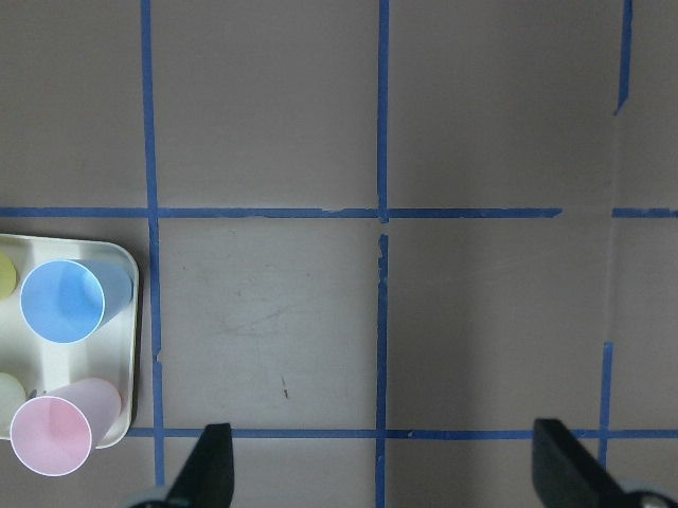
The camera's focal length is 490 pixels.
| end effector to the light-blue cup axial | 33.3 cm. |
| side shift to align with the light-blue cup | 28.8 cm left. |
